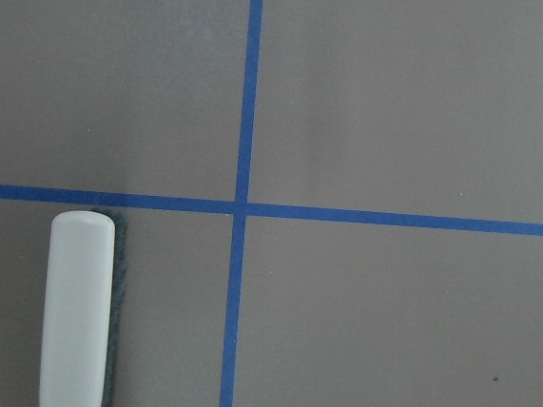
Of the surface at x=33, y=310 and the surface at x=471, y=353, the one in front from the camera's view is the surface at x=33, y=310.
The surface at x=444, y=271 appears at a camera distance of 368 millimeters.
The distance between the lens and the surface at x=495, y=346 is 375 millimeters.
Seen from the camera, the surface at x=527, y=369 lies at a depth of 379 millimeters.
